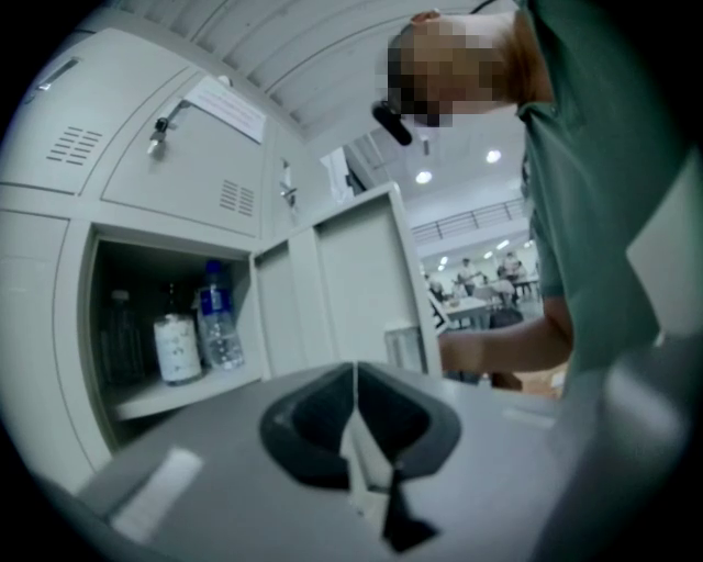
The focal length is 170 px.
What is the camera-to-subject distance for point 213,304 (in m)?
0.270

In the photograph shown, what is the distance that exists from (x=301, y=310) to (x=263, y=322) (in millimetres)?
95

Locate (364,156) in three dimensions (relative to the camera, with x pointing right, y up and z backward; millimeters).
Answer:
(298, 3402, -3878)

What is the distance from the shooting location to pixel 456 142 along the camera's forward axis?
362.8 cm

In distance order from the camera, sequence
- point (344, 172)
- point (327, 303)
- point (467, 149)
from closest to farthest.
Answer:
1. point (327, 303)
2. point (344, 172)
3. point (467, 149)

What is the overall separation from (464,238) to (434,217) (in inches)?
54.89

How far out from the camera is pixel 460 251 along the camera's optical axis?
18.867 feet

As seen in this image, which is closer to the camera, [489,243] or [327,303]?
[327,303]

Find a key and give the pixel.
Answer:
[163, 127]

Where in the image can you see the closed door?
(186, 153)

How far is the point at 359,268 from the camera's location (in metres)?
0.185

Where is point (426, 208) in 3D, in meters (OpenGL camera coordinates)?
(2.928, 2.932, -5.982)

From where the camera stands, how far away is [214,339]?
10.36 inches

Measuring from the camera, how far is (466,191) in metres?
5.290

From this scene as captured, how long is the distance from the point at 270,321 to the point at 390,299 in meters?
0.191

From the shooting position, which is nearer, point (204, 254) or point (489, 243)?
point (204, 254)

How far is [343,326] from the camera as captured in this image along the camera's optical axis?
0.621 ft

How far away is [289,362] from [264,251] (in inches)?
6.96

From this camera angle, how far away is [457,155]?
4119 mm
